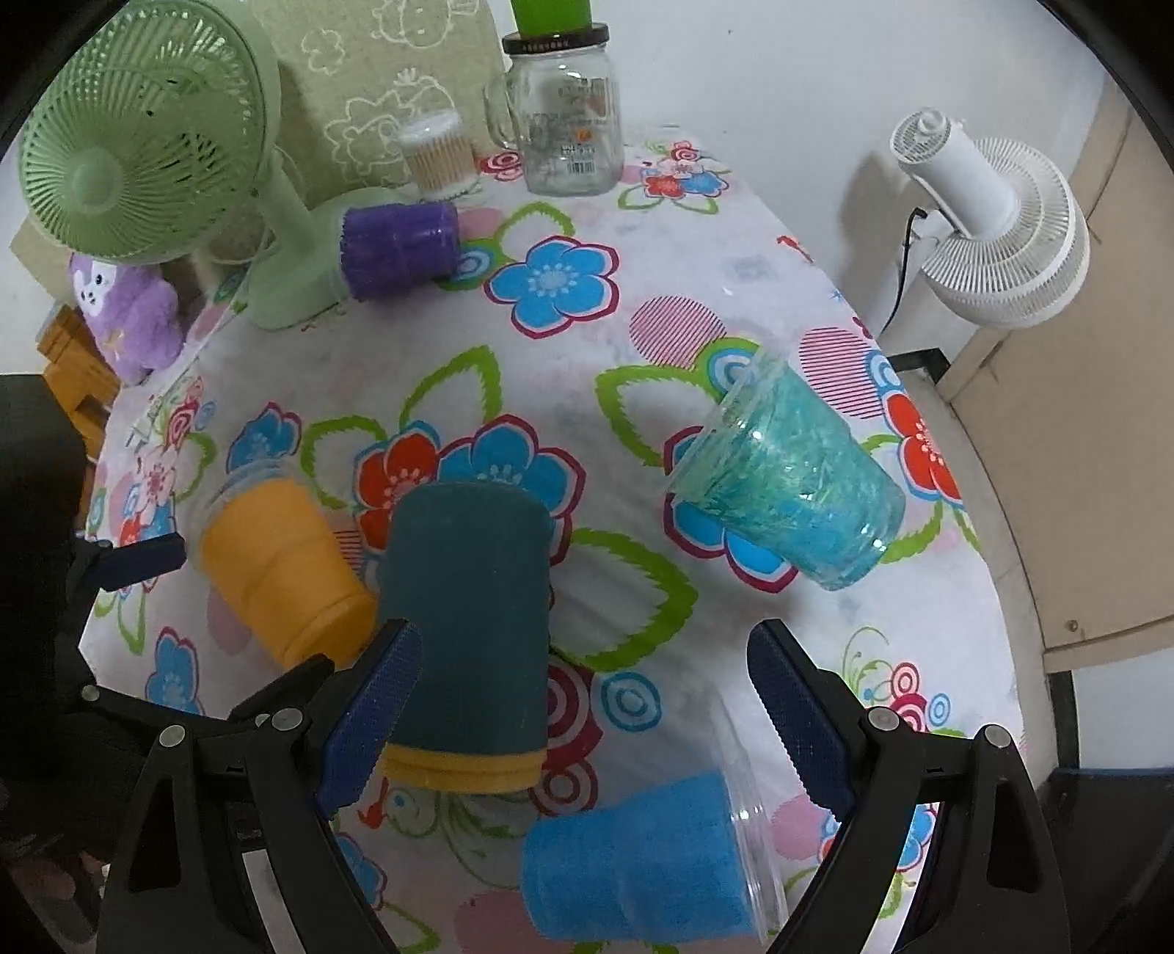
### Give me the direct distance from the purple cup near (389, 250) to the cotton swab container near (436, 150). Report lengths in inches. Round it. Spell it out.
Six inches.

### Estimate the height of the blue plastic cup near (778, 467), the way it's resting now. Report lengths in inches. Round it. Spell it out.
Three inches.

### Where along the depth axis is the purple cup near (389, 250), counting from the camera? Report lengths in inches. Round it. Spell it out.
Nine inches.

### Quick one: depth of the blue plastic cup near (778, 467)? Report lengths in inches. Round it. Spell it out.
Five inches.

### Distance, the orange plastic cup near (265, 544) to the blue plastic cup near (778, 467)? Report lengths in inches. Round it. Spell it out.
Eight inches.

